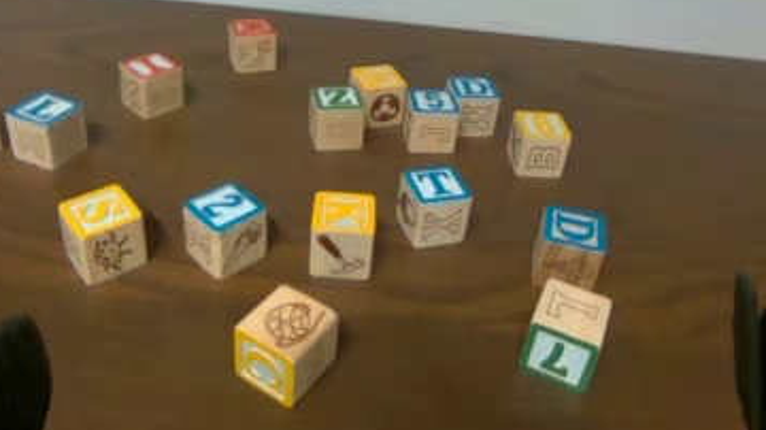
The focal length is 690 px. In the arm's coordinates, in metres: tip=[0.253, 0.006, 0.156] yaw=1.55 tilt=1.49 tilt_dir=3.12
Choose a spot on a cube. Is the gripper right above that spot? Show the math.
Cube: at (288, 331)
Spot straight below the gripper: below the image
Error right in the image ≈ -0.032 m
Error up in the image ≈ 0.131 m
Image right, in the arm's axes = (cos(yaw), sin(yaw)) = (cos(1.55), sin(1.55)) = (0.021, 1.000)
Image up, in the arm's axes = (-sin(yaw), cos(yaw)) = (-1.000, 0.021)
Move = error right × image right + error up × image up = -0.032 × (0.021, 1.000) + 0.131 × (-1.000, 0.021) = (-0.132, -0.029) m
New position = tip + move = (0.253, 0.006) + (-0.132, -0.029) = (0.121, -0.023) m
Distance to move = √((-0.132)² + (-0.029)²) = 0.135 m
Lined up (within 0.02 m)? 0.135 ≥ 0.02, so no
